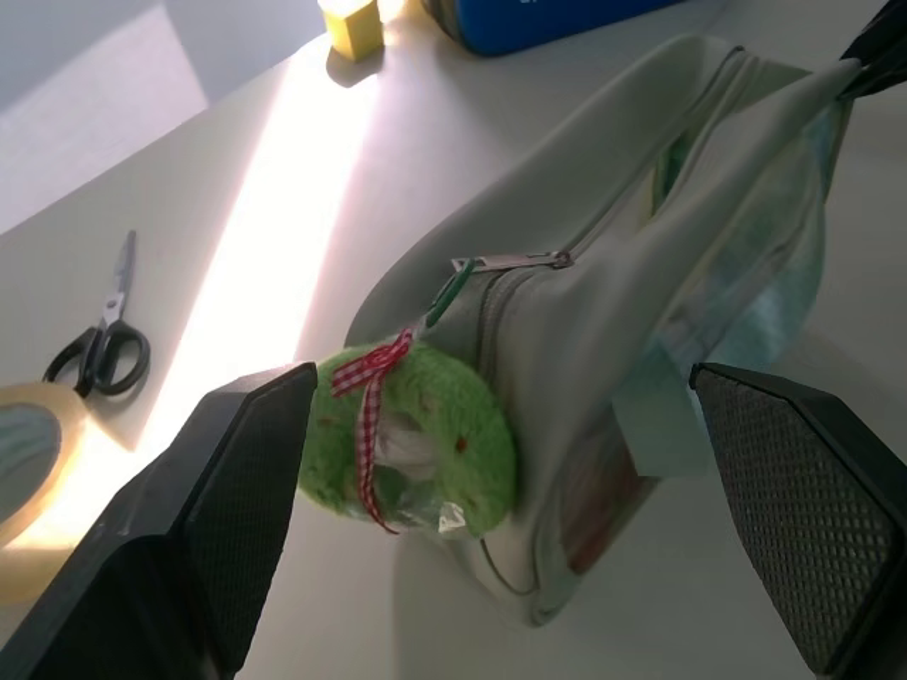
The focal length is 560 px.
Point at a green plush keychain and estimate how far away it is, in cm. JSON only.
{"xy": [442, 475], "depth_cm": 14.8}
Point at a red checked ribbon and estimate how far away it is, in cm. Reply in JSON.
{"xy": [370, 369], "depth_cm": 14.9}
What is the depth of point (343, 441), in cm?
15.7
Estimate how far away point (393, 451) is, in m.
0.154
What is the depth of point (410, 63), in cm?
57.7
